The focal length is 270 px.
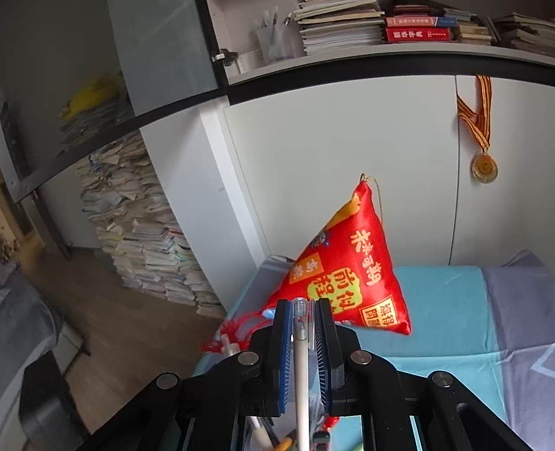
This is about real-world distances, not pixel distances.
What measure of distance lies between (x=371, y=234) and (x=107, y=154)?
1.067 meters

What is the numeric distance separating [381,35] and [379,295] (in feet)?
1.703

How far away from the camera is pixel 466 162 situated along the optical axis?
452 mm

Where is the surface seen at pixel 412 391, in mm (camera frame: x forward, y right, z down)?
(60, 39, 49)

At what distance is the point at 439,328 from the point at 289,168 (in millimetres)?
474

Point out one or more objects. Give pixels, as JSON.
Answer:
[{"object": "white pen", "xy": [303, 399]}]

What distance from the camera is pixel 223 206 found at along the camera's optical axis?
686 millimetres

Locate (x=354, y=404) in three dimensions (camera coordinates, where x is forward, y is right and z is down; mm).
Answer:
(63, 21, 52)

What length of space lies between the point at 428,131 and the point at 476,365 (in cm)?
43.9

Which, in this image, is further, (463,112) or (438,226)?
(438,226)

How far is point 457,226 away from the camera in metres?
0.537

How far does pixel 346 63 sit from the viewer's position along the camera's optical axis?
462mm

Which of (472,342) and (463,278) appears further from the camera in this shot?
(463,278)

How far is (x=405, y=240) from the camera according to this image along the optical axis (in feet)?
2.018

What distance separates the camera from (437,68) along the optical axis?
387 millimetres

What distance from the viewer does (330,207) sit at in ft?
2.124

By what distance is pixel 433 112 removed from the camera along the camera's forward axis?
1.412 ft

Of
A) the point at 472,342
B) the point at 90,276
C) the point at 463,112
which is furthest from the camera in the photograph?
the point at 90,276
